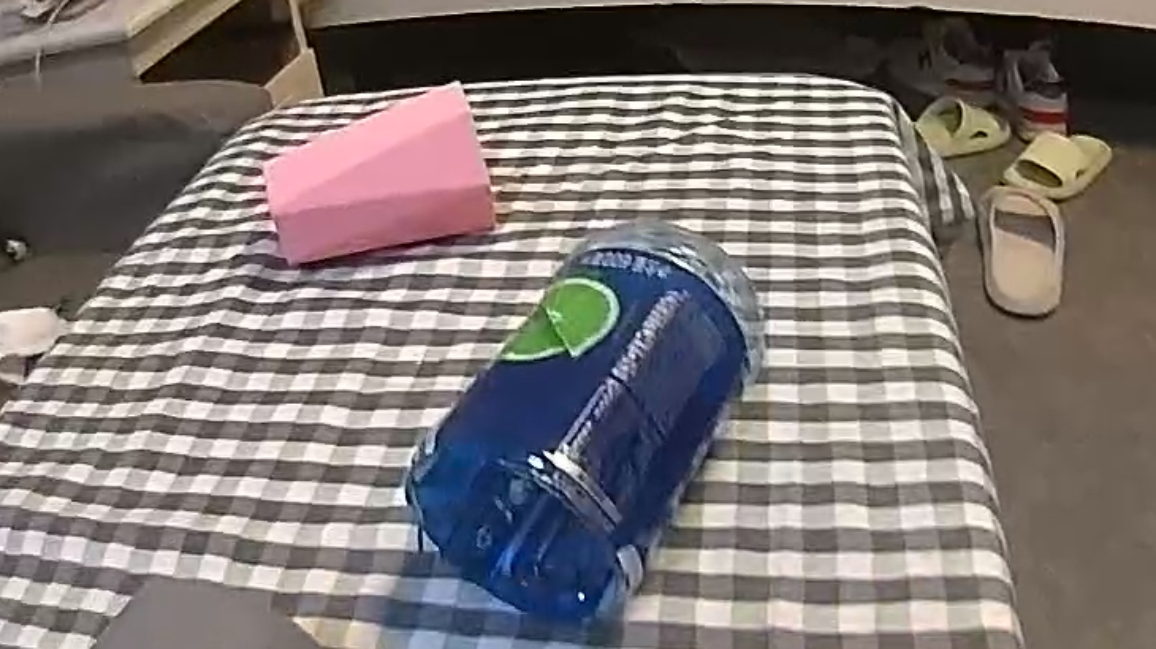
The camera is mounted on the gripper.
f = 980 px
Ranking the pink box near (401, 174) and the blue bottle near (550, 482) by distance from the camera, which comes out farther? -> the pink box
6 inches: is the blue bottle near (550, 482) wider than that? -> nope
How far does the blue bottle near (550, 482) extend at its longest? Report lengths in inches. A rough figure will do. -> approx. 5 inches
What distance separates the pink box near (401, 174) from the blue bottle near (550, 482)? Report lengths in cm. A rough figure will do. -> approx. 22 centimeters
